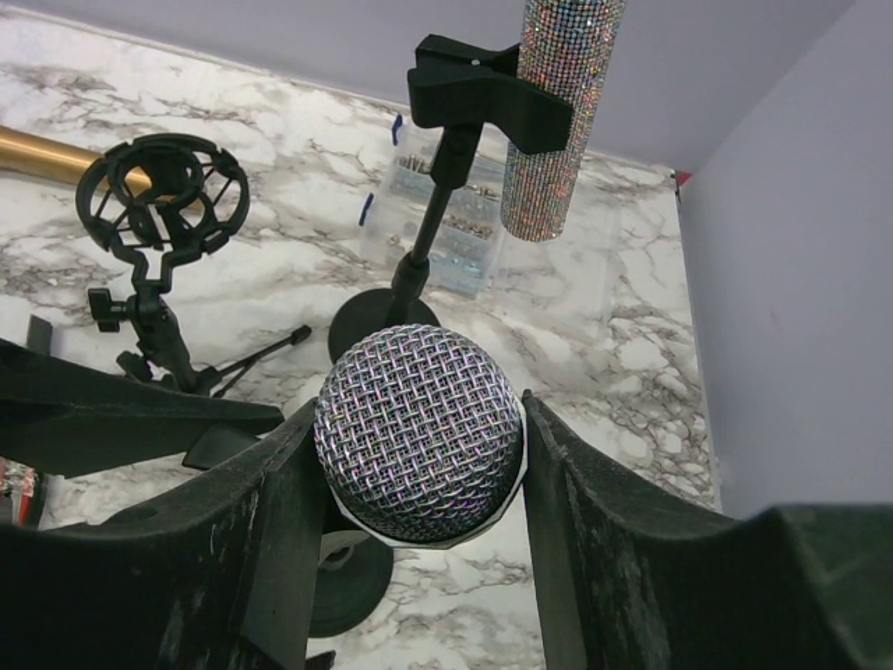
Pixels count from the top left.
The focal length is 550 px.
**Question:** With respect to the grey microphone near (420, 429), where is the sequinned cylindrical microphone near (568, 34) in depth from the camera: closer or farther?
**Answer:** Farther.

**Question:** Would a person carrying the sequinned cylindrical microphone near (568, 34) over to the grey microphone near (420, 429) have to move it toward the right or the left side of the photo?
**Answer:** Left.

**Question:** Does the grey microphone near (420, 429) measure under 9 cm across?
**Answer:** Yes.

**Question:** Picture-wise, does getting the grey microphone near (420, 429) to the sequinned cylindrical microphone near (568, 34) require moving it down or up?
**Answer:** Up.

